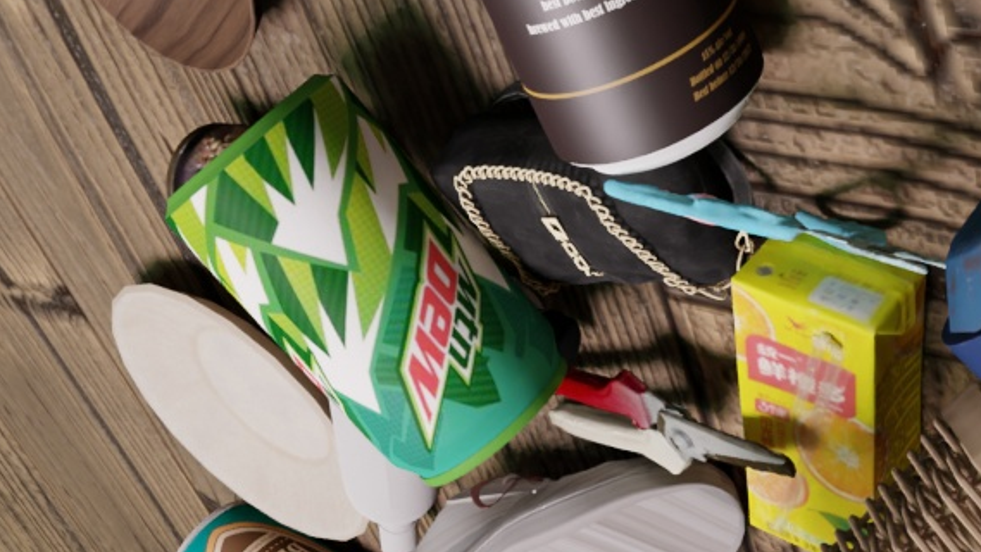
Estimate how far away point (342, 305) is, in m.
0.557
